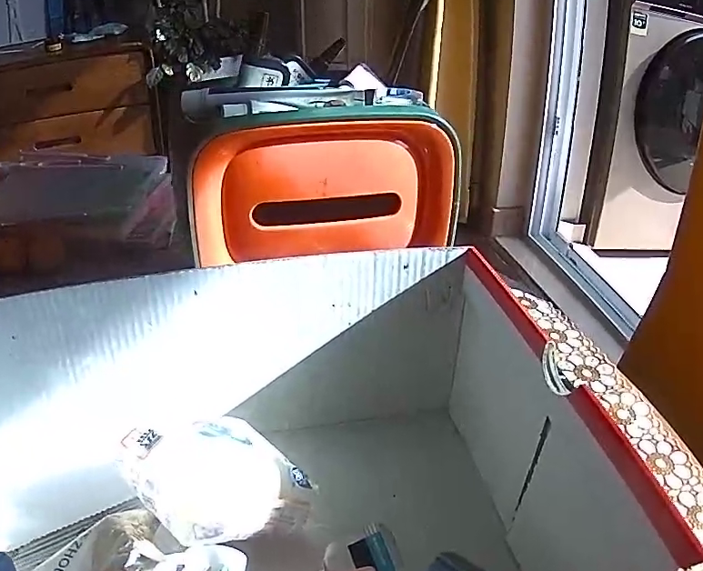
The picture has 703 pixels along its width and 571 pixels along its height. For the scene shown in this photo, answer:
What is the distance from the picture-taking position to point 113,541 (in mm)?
252

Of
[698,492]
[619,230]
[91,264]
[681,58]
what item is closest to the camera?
[698,492]

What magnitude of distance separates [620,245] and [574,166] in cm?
27.5

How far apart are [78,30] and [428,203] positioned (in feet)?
5.426

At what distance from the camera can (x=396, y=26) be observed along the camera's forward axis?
5.277ft

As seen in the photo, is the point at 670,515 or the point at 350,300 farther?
the point at 350,300

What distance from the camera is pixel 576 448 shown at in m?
0.256

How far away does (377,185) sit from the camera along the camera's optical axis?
45.5 cm

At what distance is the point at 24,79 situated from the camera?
1.519 metres

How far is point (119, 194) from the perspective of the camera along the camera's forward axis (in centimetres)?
56.9

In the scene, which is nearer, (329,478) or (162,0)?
(329,478)

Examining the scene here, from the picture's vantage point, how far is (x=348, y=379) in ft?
1.214

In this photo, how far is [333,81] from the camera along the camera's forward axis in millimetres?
504

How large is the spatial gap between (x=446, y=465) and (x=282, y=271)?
0.137m

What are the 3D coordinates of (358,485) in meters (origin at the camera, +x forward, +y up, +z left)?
(0.344, -0.104, -0.005)

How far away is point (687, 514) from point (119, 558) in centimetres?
30.3

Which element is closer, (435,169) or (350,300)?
(350,300)

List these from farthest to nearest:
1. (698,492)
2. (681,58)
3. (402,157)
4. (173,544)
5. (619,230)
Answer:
(619,230) → (681,58) → (402,157) → (698,492) → (173,544)

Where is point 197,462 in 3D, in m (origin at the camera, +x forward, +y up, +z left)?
(0.279, -0.076, 0.066)

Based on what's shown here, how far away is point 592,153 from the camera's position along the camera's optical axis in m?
1.687

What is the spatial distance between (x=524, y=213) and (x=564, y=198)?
0.403 feet

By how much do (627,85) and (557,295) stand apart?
57.7 centimetres

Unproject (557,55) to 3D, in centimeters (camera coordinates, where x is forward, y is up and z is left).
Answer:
(149.4, 55.1, -49.7)
